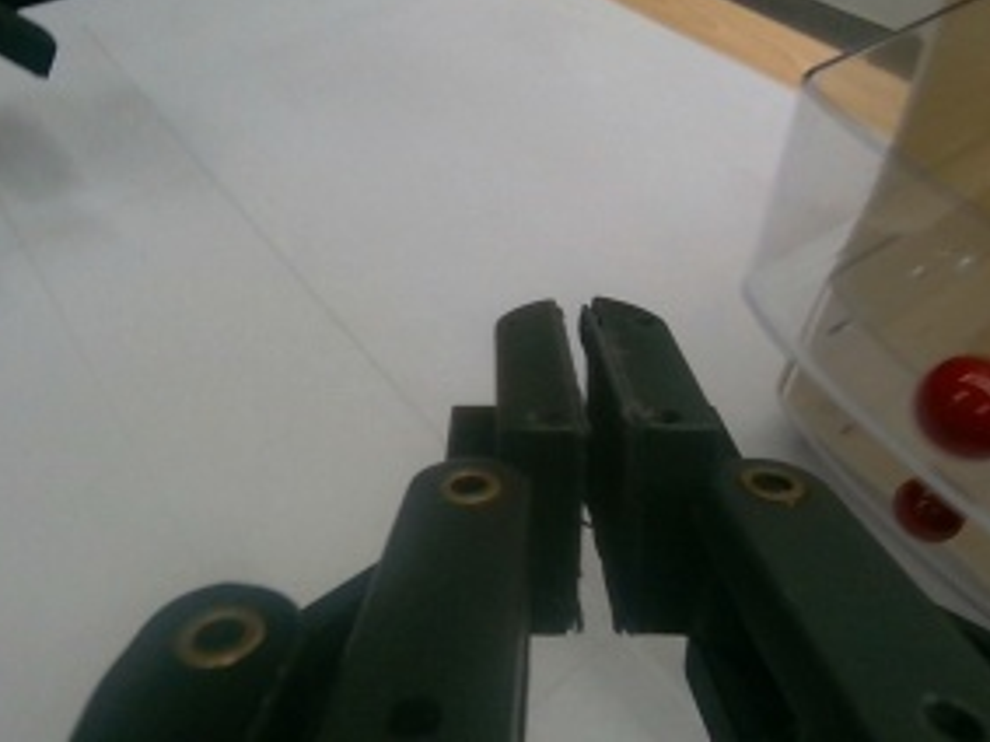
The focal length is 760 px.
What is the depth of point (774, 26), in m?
0.538
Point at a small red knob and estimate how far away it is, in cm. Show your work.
Position in the image: (974, 400)
Edge pixels: (974, 358), (974, 456)
Size in the image = 456 − 358 = 98 px
Real size ≈ 1.6 cm
Distance from the camera = focal length × real size / size in the image = 760 × 1.6 / 98 = 12.4 cm
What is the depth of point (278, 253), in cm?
35.2
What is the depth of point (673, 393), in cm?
8.2
